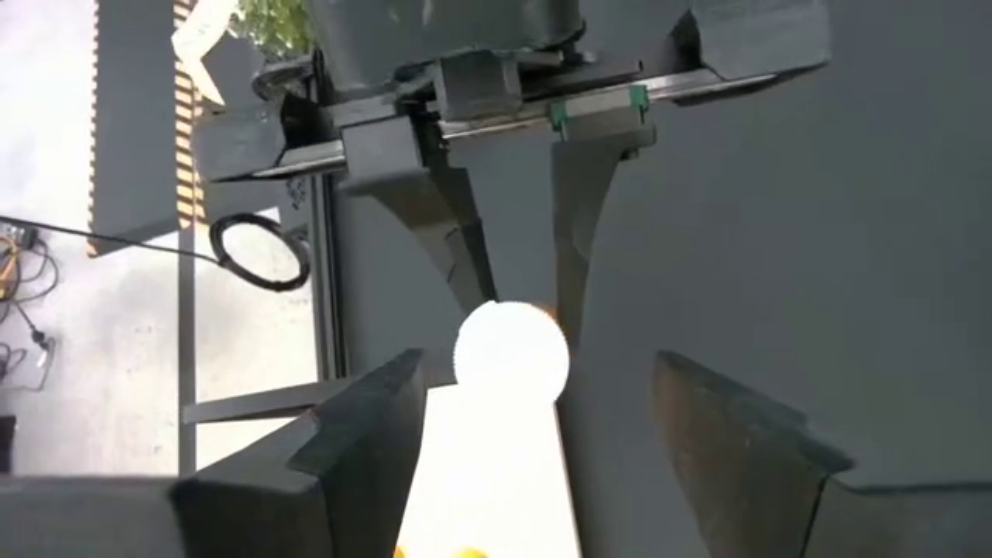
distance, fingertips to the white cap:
0.01 m
